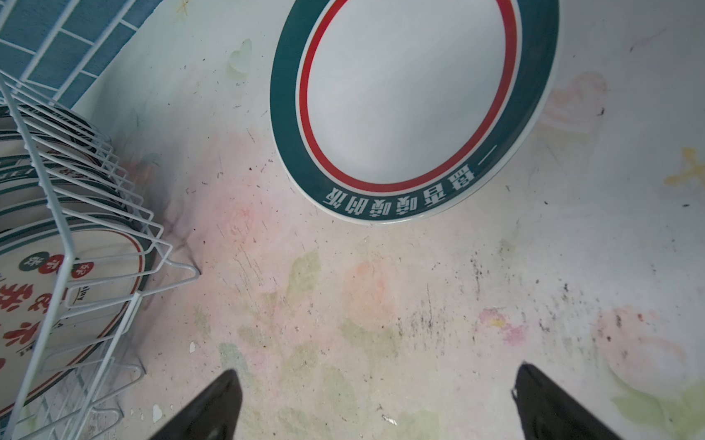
Q1. Given the spot at pixel (95, 178) and the spot at pixel (362, 406), return the one farther from the camera.
A) the spot at pixel (95, 178)
B) the spot at pixel (362, 406)
A1. A)

Q2. depth of the spot at pixel (257, 264)
A) 27.3 centimeters
B) 130.1 centimeters
C) 59.6 centimeters
D) 12.5 centimeters
A2. A)

Q3. What's the front-to-back distance from the spot at pixel (469, 13) to the spot at pixel (287, 396), relative to the camera?
A) 11.9 centimeters
B) 3.3 centimeters
C) 6.2 centimeters
A3. C)

Q4. Looking at this photo, what's the depth of the spot at pixel (332, 164)?
A) 40.8 centimeters
B) 21.8 centimeters
A4. B)

